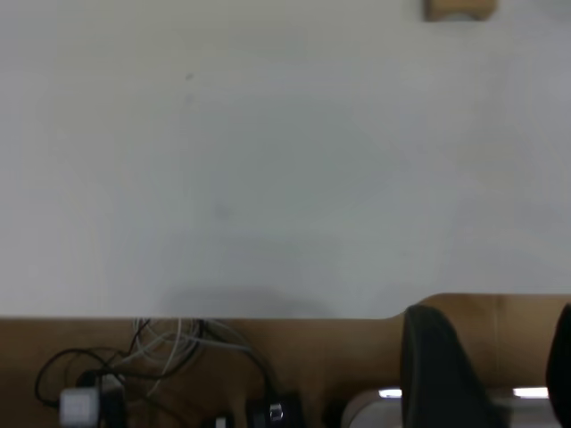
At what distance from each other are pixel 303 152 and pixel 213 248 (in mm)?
126

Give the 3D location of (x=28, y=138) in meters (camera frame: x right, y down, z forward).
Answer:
(-0.251, -0.079, 0.529)

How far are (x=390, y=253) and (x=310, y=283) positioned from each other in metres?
0.080

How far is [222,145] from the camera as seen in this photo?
52.6 cm

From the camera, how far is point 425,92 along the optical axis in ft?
1.745

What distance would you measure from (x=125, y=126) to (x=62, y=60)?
0.092 m

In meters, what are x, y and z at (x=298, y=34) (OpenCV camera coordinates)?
(0.007, -0.184, 0.541)

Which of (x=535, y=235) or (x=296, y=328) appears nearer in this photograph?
(x=535, y=235)

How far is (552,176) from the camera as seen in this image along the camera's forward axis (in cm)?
51.8

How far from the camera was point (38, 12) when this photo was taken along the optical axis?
54.6cm

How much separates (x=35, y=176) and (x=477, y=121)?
0.425 metres

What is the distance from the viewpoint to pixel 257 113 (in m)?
0.531

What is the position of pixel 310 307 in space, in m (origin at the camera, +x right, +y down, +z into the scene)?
(0.017, 0.080, 0.503)

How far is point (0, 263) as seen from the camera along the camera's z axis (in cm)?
51.1

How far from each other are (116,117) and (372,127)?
24.7cm

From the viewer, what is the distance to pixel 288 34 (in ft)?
1.776

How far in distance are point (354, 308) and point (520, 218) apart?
0.176 metres

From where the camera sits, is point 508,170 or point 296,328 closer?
point 508,170

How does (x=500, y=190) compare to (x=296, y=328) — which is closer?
(x=500, y=190)

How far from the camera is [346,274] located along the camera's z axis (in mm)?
507

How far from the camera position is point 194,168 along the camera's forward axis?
523 millimetres
